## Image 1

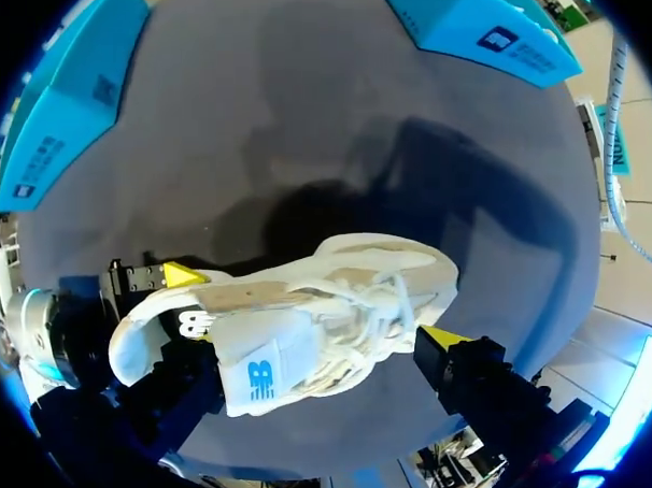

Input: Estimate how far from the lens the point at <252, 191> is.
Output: About 8 in.
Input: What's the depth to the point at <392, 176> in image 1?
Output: About 8 in.
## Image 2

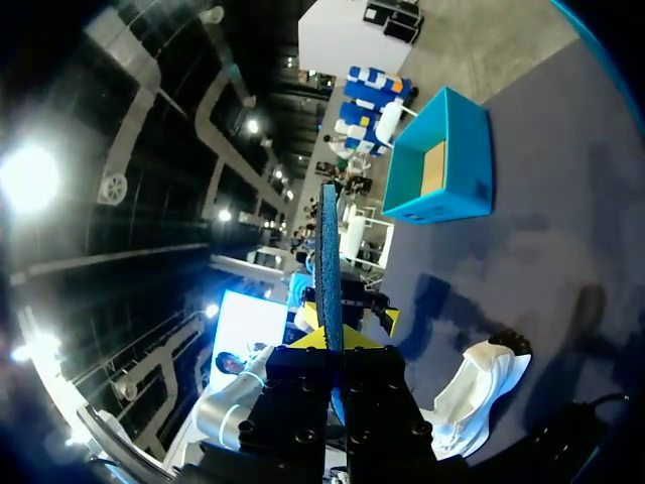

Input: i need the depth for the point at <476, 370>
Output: About 10 in.
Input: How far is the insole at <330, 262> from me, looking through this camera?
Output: About 4 in.
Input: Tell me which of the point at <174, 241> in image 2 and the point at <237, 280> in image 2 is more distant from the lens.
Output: The point at <237, 280> in image 2.
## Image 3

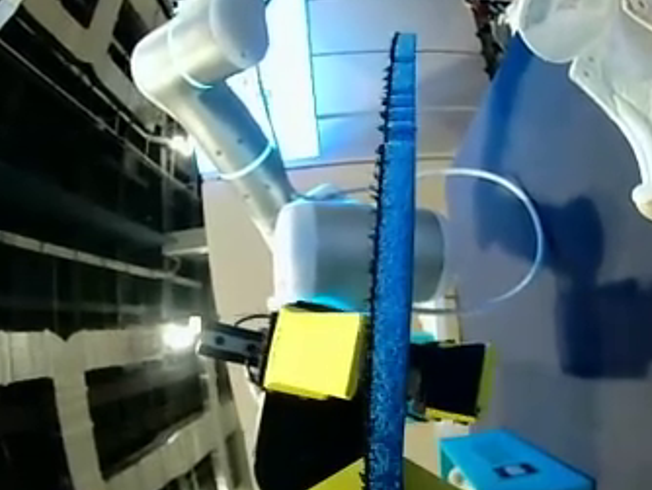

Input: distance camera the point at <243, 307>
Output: About 94 in.
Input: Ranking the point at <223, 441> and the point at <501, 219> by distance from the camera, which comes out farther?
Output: The point at <223, 441>.
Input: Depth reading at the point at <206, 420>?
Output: About 260 in.
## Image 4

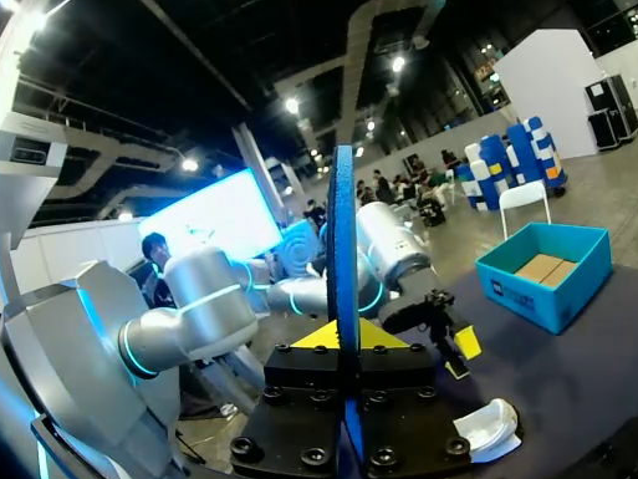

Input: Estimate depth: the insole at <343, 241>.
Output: About 4 in.
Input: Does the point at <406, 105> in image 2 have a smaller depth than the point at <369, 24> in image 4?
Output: Yes.
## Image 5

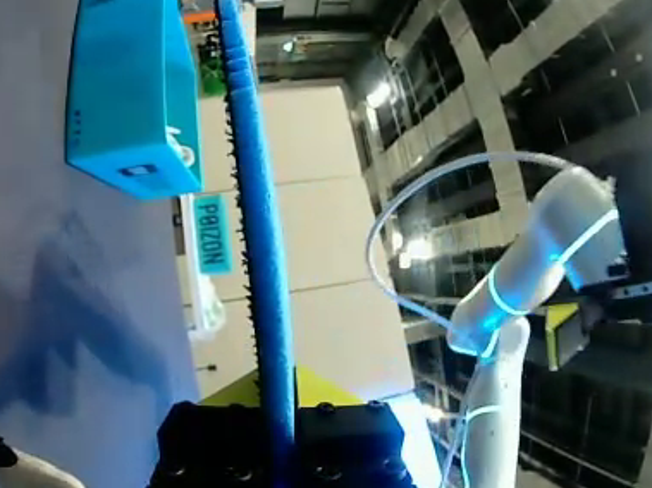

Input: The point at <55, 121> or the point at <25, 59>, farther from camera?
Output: The point at <55, 121>.
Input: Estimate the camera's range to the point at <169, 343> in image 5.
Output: About 31 in.
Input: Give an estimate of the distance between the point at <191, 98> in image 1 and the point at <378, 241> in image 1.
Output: About 10 in.
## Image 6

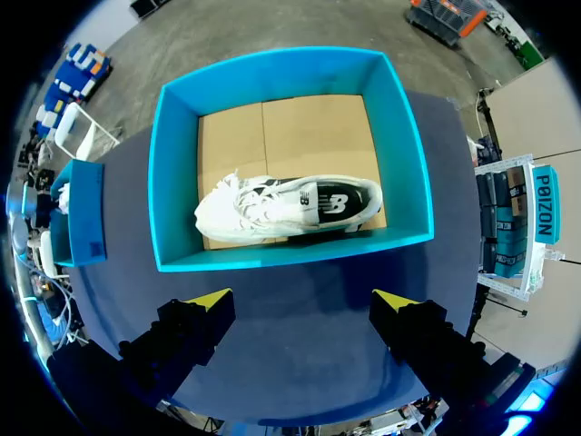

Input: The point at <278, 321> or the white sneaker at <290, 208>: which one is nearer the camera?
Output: The white sneaker at <290, 208>.
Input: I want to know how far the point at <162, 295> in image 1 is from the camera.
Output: About 5 in.
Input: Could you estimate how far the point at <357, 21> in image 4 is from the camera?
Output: About 157 in.
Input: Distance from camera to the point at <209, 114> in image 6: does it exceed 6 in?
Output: Yes.
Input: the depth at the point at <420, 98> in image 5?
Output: About 253 in.
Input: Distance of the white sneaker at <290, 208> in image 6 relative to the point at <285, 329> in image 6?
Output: About 10 in.
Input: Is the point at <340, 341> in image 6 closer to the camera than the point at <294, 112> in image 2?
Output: Yes.
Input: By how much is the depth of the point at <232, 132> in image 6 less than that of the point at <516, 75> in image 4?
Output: 134 in.
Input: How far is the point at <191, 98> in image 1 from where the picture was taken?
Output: About 7 in.
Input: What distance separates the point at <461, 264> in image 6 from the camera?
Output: About 14 in.
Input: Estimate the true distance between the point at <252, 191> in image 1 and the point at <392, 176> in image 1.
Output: About 5 in.
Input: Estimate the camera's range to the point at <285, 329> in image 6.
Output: About 14 in.
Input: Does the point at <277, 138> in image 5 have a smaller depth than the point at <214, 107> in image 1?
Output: No.
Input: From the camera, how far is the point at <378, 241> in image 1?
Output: About 7 in.
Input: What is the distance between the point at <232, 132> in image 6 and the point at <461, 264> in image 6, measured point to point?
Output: About 24 in.
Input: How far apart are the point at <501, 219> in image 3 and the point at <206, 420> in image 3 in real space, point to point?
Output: About 279 in.
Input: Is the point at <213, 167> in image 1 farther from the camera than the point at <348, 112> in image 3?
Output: No.
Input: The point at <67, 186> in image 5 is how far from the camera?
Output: About 14 in.
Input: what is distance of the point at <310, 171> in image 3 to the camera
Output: About 91 in.
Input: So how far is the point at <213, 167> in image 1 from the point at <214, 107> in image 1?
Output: About 3 in.
